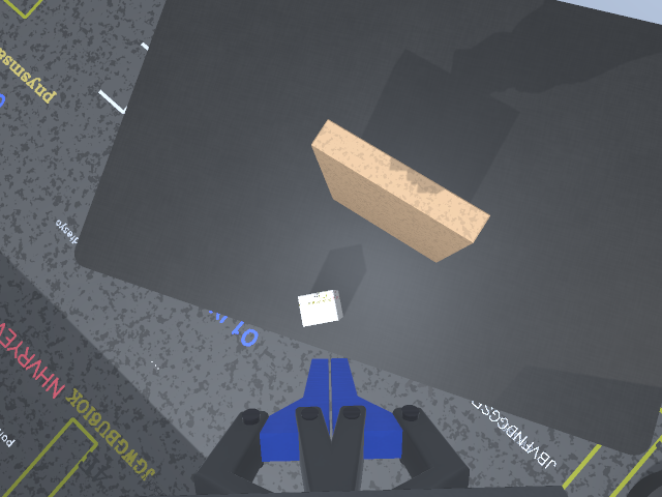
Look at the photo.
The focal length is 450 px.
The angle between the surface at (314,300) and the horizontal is 0 degrees.
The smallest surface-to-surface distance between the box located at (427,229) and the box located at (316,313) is 68mm.
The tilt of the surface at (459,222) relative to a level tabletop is 0 degrees.
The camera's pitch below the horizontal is 82 degrees.
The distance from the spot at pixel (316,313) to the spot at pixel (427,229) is 112mm.
